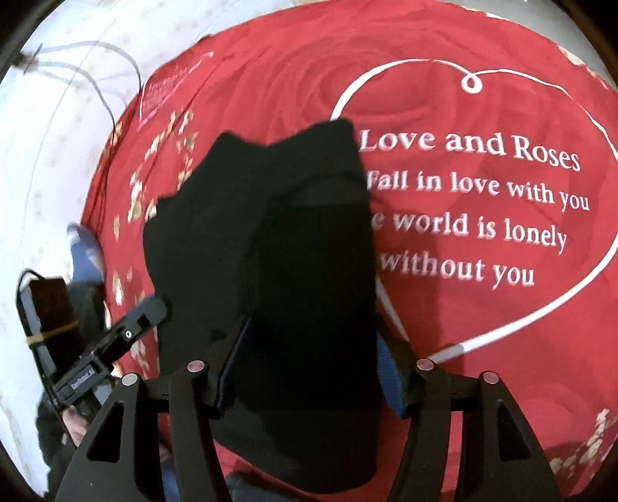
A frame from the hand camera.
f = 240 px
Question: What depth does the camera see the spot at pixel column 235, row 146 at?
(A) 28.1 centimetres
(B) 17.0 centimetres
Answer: (B)

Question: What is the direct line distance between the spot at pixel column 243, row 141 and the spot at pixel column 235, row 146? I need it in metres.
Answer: 0.009 metres

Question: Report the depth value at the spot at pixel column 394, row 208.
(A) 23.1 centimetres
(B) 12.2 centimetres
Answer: (B)

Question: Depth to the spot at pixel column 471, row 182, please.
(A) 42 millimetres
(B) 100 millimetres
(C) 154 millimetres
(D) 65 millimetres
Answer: (B)

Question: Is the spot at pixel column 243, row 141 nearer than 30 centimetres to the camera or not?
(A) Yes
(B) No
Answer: (A)

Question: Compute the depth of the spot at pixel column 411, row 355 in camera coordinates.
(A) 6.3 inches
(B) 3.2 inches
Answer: (B)

